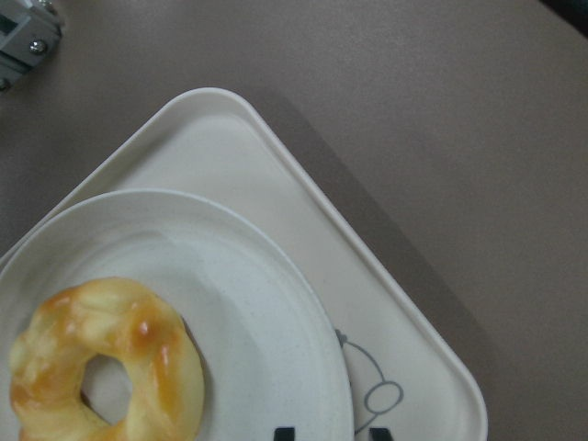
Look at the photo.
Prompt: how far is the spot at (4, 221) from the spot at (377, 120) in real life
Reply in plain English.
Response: The distance is about 224 mm.

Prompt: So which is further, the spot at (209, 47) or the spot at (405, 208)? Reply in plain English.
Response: The spot at (209, 47) is the farther one.

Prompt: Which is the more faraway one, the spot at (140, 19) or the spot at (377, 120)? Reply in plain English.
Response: The spot at (140, 19) is more distant.

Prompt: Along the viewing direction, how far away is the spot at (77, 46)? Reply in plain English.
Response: Roughly 251 mm.

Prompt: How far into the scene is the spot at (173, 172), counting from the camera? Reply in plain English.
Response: Maybe 228 mm.

